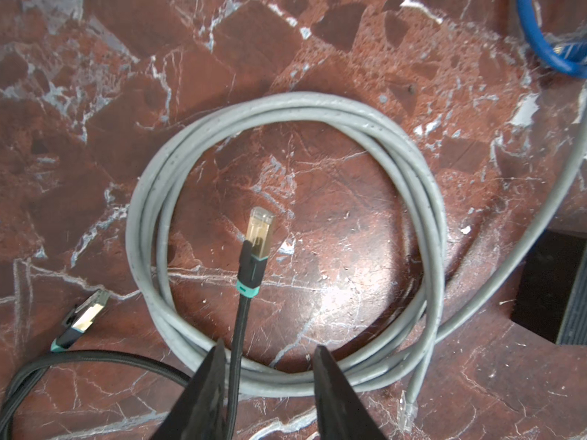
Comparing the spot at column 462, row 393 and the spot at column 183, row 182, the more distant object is the spot at column 462, row 393.
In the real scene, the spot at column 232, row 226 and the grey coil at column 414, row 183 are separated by 4.5 inches, point to point.
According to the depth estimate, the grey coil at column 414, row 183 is 6.1 inches from the camera.
